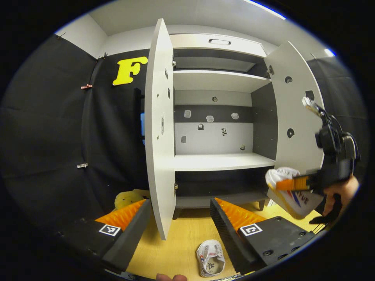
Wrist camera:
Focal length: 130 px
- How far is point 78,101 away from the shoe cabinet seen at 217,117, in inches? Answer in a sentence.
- The Euclidean distance from point 78,101 to the shoe cabinet seen at 217,117 measures 41.4 inches.
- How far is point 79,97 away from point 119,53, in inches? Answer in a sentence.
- The Euclidean distance from point 79,97 to point 119,53 measures 25.2 inches.
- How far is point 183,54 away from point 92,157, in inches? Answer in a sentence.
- The Euclidean distance from point 183,54 to point 92,157 measures 40.1 inches.
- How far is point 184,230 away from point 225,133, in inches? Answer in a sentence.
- The Euclidean distance from point 184,230 to point 225,133 measures 25.3 inches.
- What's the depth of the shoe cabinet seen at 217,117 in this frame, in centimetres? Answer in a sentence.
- The depth of the shoe cabinet seen at 217,117 is 73.0 centimetres.
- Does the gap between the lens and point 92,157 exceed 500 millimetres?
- Yes.
